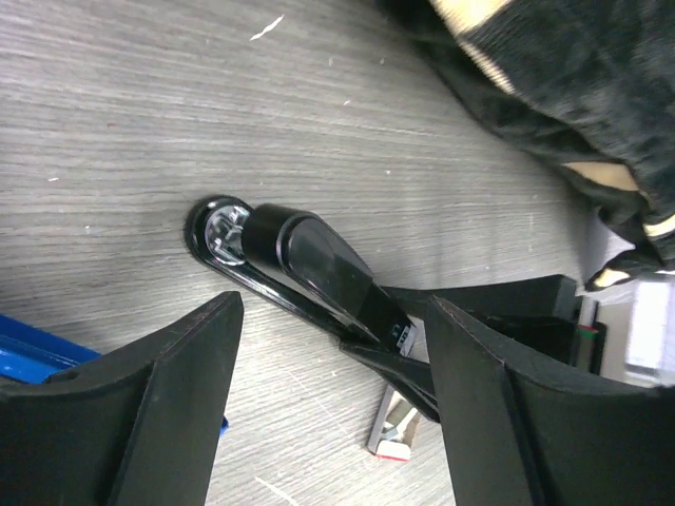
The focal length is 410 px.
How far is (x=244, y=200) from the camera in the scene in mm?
215

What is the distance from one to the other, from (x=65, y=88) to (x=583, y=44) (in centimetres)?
23.5

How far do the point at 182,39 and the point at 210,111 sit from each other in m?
0.03

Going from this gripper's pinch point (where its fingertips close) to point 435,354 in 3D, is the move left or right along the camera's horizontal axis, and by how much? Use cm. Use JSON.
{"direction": "right", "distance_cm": 3.4}

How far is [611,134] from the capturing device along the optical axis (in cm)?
25.2

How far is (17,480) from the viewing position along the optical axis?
50 mm

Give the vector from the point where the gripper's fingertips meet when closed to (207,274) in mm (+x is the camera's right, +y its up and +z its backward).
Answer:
(-63, 7, -56)

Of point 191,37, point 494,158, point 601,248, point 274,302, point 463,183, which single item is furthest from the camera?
point 601,248

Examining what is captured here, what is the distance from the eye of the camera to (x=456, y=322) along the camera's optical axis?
0.11 metres

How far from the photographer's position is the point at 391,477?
308 millimetres

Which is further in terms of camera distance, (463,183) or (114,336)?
(463,183)

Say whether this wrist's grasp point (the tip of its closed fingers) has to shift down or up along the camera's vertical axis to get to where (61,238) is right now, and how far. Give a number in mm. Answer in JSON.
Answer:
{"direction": "up", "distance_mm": 23}

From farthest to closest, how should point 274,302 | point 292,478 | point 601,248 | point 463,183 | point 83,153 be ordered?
point 601,248, point 463,183, point 292,478, point 274,302, point 83,153

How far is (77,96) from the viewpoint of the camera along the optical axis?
16.5 centimetres

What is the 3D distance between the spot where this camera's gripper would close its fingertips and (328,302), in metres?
0.04

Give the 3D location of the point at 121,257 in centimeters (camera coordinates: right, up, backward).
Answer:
(-9.5, -0.1, -18.1)

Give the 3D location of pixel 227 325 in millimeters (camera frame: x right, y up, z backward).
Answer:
(-35, -22, -130)

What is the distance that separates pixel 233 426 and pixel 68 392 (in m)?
0.18

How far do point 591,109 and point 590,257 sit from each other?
0.34 m

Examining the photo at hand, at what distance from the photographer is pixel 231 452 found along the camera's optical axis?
0.730ft

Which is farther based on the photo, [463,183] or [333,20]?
[463,183]

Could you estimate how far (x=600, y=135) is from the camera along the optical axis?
25.5cm

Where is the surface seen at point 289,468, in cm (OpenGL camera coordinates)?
(-2.9, -12.9, -24.8)

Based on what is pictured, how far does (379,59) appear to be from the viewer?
10.41 inches

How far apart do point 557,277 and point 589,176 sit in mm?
206

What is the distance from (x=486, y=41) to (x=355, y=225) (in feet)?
0.41

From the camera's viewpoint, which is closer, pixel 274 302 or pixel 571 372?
pixel 571 372
